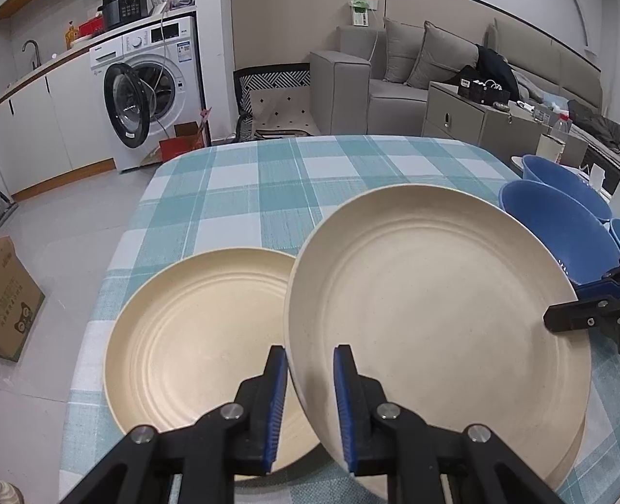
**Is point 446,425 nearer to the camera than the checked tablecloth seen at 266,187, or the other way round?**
Point 446,425.

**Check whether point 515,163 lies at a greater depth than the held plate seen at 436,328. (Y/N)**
Y.

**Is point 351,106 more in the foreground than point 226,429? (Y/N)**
N.

